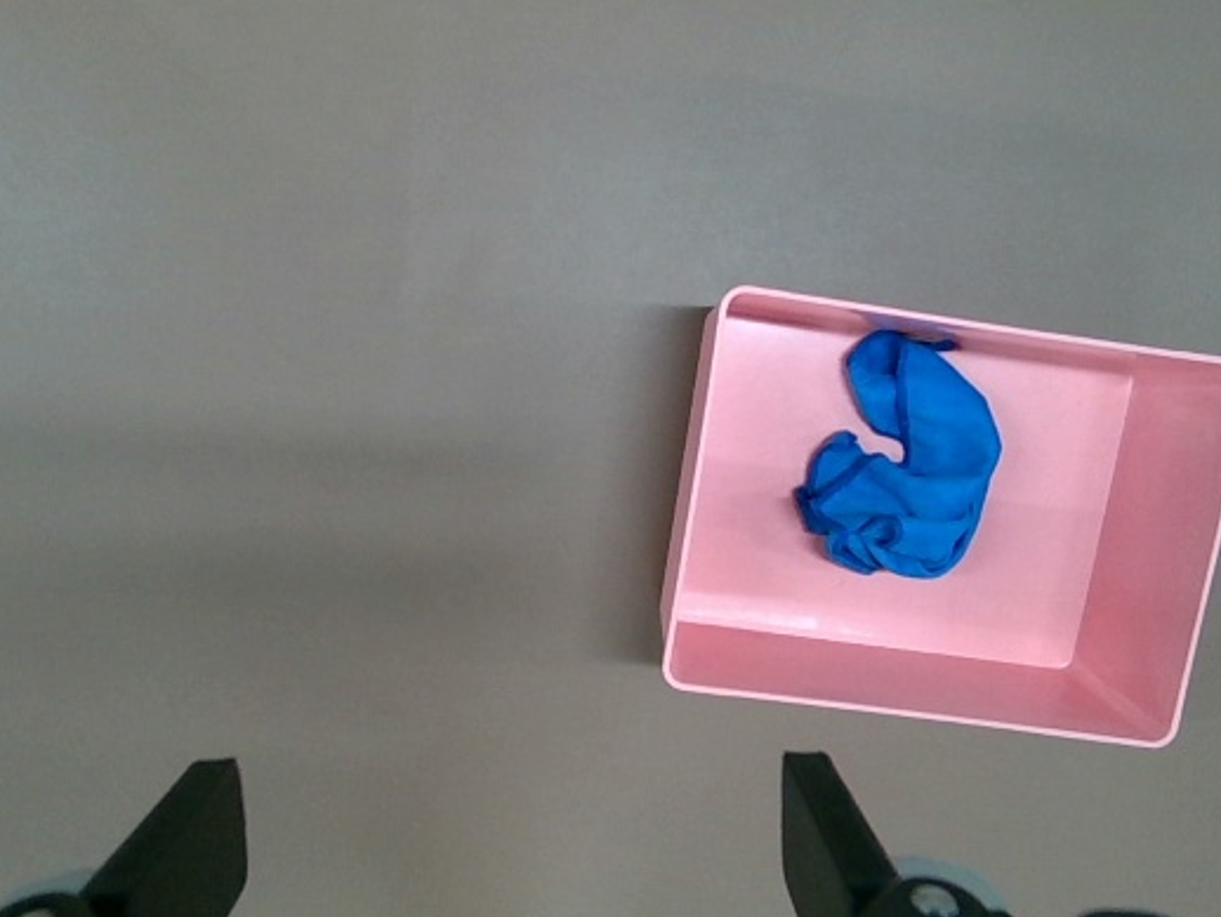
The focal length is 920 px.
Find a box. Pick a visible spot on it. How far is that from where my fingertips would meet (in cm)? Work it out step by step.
Where the fingertips would meet: pixel (513, 771), depth ≈ 16.4 cm
Box: pixel (1064, 630), depth ≈ 65.7 cm
Forward = object depth − fingertip depth = 65.7 − 16.4 = 49.3 cm
Right of the fingertips ≈ 36.6 cm
Down from the fingertips ≈ 7.9 cm
Total distance = √(forward² + right² + down²) = √(49.3² + 36.6² + 7.9²) = 61.9 cm
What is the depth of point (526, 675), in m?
0.65
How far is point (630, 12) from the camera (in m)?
0.59
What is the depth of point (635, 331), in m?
0.62
